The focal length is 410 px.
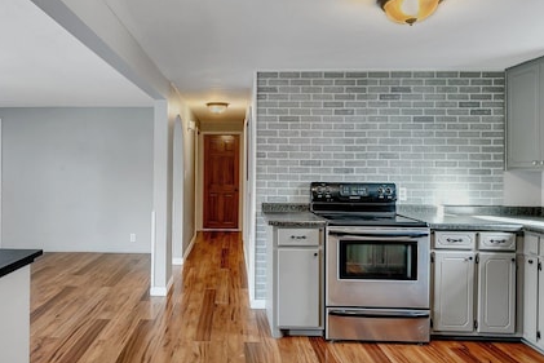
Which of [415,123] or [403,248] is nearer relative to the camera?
[403,248]

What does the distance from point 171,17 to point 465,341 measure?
313 centimetres

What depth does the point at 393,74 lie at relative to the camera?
386 centimetres

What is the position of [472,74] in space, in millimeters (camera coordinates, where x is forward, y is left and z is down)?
(3889, -1748, -955)

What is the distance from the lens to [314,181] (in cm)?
383

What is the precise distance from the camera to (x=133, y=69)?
2702mm

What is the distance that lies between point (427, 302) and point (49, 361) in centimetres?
267

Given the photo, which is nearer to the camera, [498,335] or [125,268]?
[498,335]

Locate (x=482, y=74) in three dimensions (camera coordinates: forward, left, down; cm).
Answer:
(389, -184, -95)

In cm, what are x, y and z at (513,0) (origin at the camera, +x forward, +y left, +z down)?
(232, -125, -95)

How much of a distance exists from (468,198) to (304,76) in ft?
5.94

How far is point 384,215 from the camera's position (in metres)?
3.64

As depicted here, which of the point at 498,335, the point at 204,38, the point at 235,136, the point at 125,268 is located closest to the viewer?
the point at 204,38

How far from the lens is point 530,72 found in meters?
3.61

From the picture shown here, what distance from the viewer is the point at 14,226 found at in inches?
223

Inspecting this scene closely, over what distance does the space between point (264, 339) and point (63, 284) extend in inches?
95.2

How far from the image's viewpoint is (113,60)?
2.42 meters

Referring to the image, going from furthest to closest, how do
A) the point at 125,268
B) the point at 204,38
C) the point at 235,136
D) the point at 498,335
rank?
the point at 235,136 > the point at 125,268 > the point at 498,335 > the point at 204,38

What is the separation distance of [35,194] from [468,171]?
5453 millimetres

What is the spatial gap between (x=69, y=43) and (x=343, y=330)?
2.90 metres

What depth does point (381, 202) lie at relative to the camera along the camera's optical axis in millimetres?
3769

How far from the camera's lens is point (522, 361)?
121 inches

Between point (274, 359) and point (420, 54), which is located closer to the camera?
point (274, 359)
